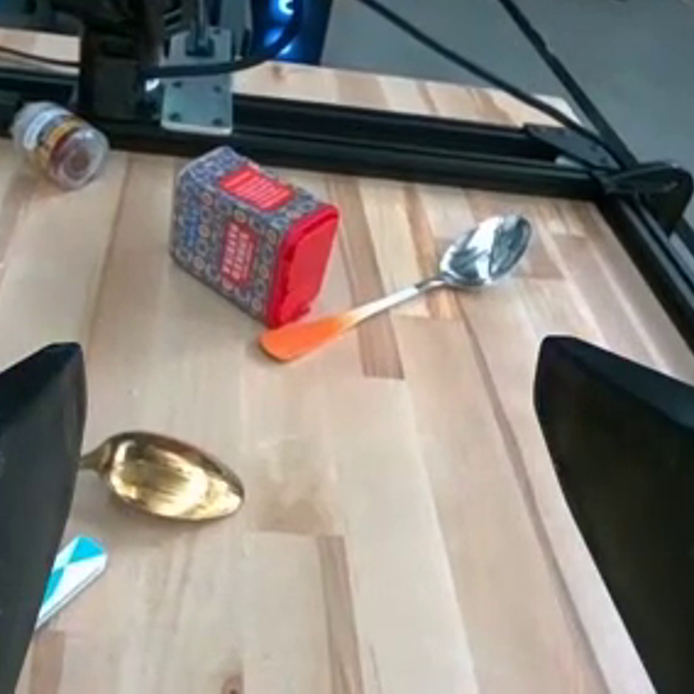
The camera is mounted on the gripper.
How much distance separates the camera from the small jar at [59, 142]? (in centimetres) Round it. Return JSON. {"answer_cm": 50}
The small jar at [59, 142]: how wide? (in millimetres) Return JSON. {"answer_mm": 40}
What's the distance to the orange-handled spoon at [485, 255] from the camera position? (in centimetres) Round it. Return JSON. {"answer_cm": 48}
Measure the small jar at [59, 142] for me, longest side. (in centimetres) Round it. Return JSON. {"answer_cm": 6}
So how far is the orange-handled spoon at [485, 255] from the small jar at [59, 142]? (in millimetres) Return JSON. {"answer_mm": 273}
